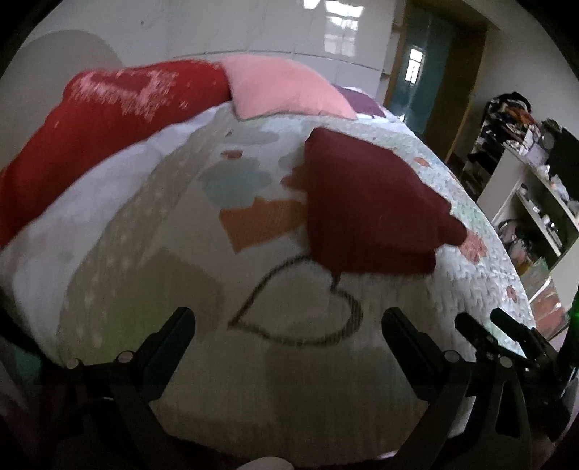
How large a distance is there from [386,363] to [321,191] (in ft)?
0.615

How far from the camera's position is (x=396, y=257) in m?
0.215

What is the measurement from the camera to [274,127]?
0.499m

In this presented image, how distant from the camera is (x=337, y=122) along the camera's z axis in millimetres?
595

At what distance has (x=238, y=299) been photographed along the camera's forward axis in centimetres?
20.1

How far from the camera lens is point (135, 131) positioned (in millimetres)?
369

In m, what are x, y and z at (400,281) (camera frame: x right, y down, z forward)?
(0.130, 0.043, 0.233)

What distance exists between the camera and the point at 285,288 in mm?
214

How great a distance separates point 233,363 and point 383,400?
5.44 inches

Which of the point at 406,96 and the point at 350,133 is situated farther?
the point at 406,96

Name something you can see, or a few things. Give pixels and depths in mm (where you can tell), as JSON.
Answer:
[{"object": "folded dark red cloth", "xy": [366, 210], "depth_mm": 204}, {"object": "pink pillow", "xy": [282, 92], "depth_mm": 524}, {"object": "bed quilt", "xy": [152, 203], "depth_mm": 275}, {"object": "big red pillow", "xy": [101, 119]}]

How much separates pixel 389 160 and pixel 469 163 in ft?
7.245

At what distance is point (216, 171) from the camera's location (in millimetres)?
346

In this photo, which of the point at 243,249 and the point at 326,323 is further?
the point at 243,249

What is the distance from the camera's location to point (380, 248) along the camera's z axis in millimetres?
200

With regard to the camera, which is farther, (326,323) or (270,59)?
(270,59)

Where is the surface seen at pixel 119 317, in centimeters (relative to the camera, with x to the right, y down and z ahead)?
(-16.4, 7.2, 16.2)

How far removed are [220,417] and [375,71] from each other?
2364mm
